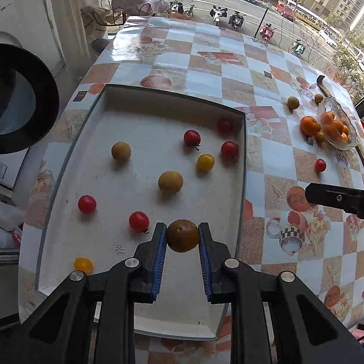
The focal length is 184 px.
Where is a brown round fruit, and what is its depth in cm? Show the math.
Position in the image: (182, 235)
Edge pixels: (183, 219), (183, 253)
Size in the image = 253 - 219 = 34 px
Real size: about 2.2 cm
Depth = focal length * real size / size in the image = 184 * 2.2 / 34 = 11.9 cm
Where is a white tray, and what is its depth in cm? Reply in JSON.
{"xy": [148, 103], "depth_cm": 25.0}
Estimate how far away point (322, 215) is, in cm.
24.2
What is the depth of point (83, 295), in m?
0.06
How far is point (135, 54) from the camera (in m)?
0.30
